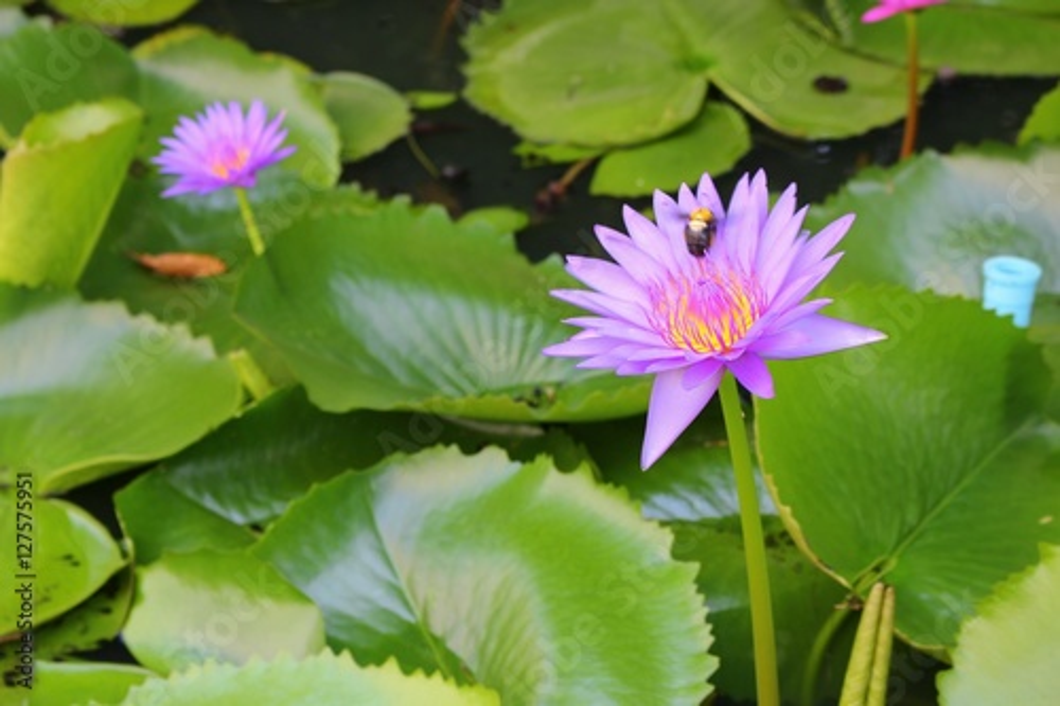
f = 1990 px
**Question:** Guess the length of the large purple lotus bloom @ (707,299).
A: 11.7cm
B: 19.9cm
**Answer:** A

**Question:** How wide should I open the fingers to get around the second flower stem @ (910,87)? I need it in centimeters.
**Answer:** 0.6cm.

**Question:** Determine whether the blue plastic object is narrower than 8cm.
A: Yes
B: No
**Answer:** A

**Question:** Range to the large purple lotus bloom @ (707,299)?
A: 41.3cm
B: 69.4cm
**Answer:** B

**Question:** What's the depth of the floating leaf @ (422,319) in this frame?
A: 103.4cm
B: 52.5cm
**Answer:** A

